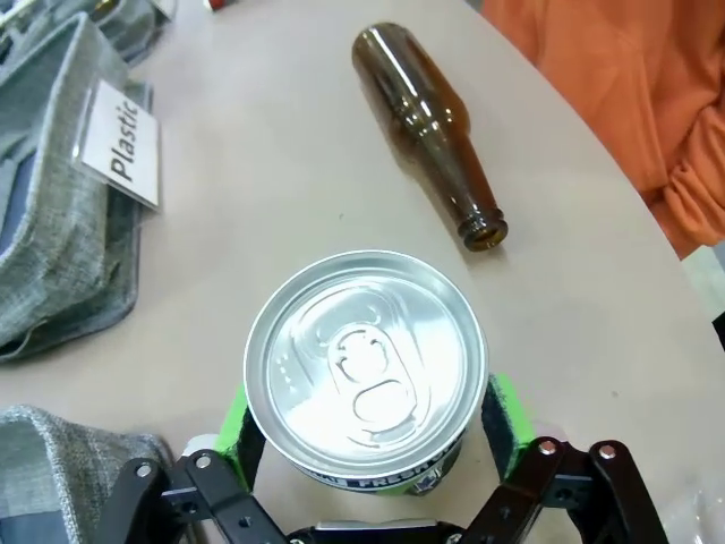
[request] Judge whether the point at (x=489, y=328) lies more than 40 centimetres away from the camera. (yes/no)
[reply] No.
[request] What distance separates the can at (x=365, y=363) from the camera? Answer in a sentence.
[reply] The can at (x=365, y=363) sits 9.1 centimetres from the camera.
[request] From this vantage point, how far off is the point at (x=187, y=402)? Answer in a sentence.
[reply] The camera is separated from the point at (x=187, y=402) by 22.1 centimetres.
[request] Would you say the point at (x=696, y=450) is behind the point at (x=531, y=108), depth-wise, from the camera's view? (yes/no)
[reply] No.
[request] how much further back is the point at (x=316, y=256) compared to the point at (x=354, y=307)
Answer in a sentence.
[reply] The depth gap between the point at (x=354, y=307) and the farther point at (x=316, y=256) is 15.4 centimetres.
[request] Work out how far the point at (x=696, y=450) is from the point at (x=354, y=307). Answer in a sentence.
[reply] Measured in 3D, the distance from the point at (x=696, y=450) to the point at (x=354, y=307) is 22.8 centimetres.
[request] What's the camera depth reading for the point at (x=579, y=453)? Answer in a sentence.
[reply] The camera sees the point at (x=579, y=453) at a depth of 9.2 centimetres.
